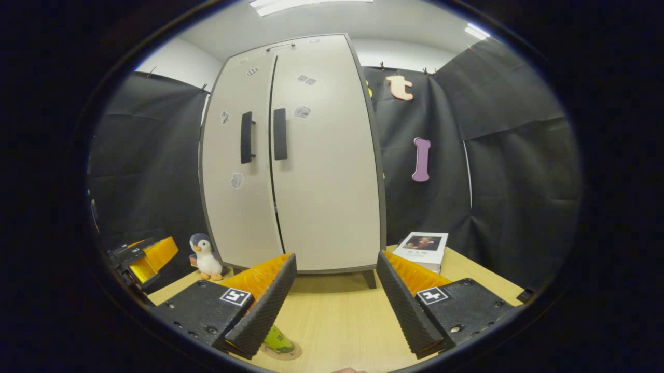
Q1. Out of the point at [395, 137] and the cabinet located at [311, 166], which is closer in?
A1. The cabinet located at [311, 166].

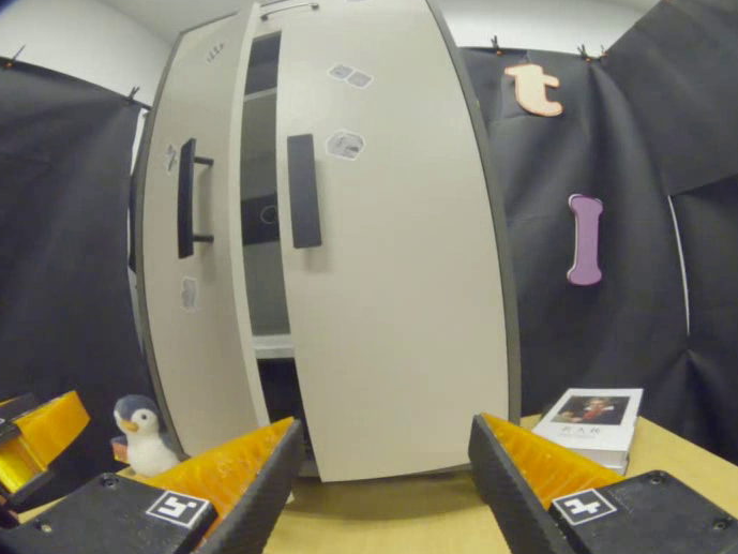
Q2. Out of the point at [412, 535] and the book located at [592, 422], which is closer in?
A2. The point at [412, 535].

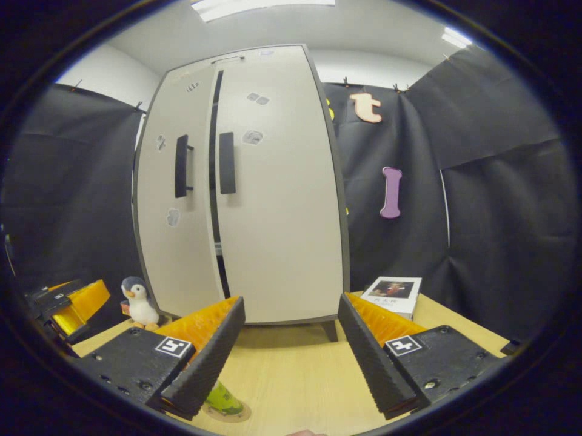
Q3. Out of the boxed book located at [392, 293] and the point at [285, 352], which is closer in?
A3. The point at [285, 352].

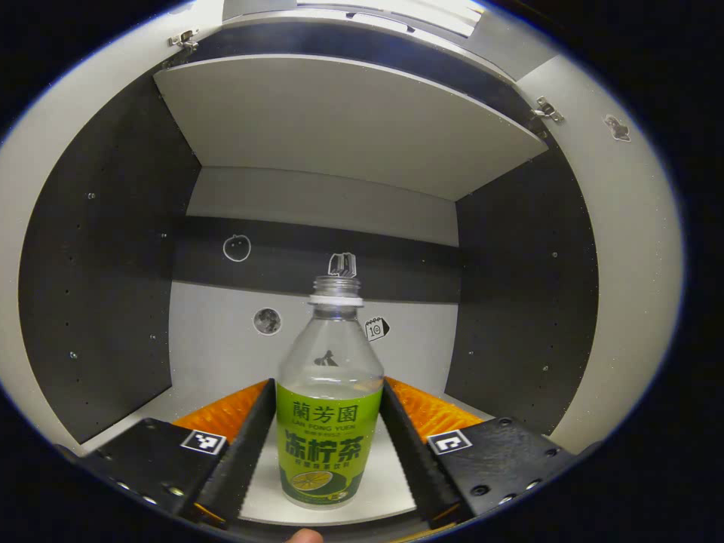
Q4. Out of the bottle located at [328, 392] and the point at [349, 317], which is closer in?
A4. The bottle located at [328, 392].

